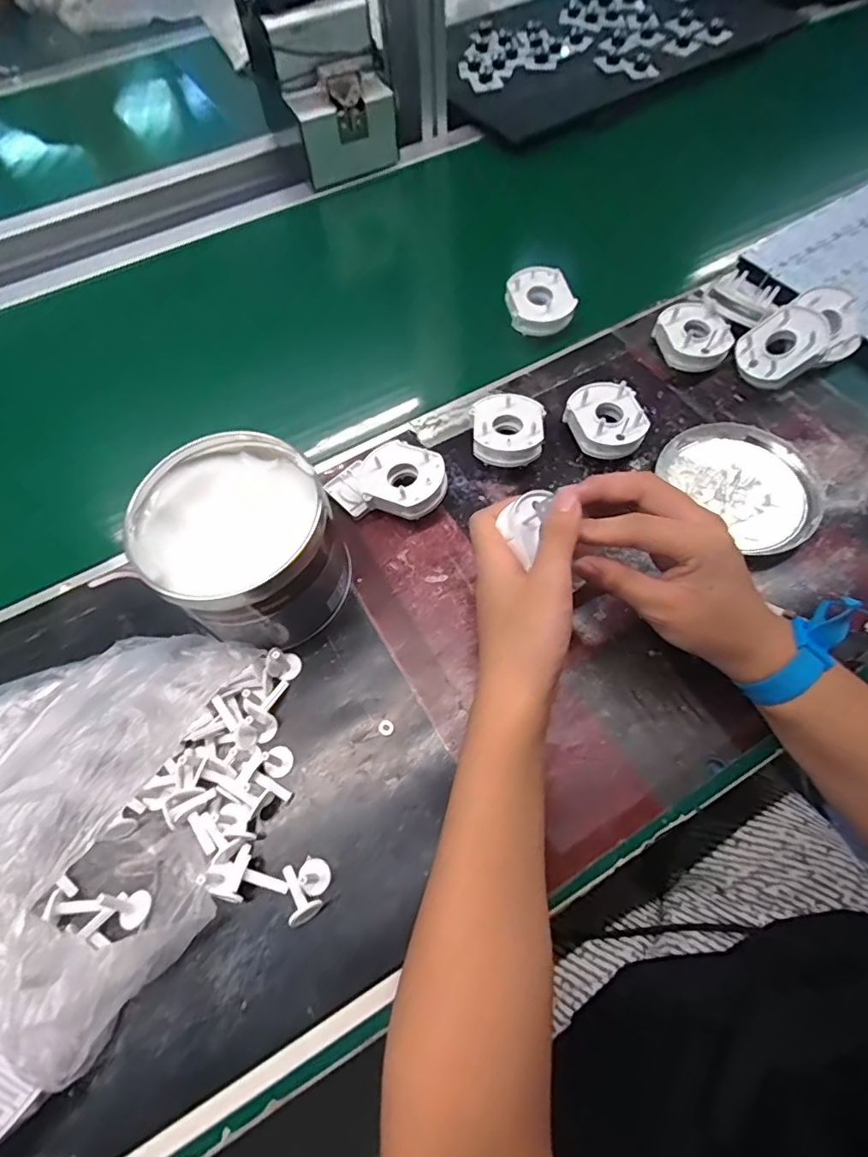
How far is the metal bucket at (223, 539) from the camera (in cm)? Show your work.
Opposite edges: (124, 549), (348, 549)
Real size ≈ 16.2 cm
Apparent size = 348 − 124 = 224 px
Focal length ≈ 530 px
Depth = focal length × real size / apparent size = 530 × 16.2 / 224 = 38.3 cm
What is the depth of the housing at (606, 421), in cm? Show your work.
Opposite edges: (562, 421), (650, 421)
Real size ≈ 7.6 cm
Apparent size = 650 − 562 = 88 px
Depth = focal length × real size / apparent size = 530 × 7.6 / 88 = 45.8 cm
